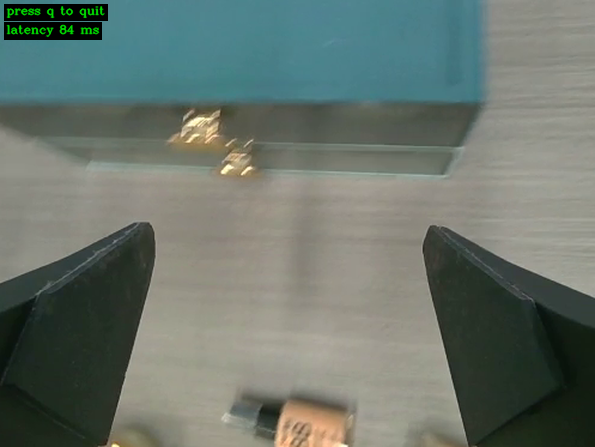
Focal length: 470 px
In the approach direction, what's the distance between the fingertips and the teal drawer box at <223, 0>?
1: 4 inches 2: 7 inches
2
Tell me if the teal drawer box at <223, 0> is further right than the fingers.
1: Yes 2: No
2
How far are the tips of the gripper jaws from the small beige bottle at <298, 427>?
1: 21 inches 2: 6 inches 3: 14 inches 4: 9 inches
4
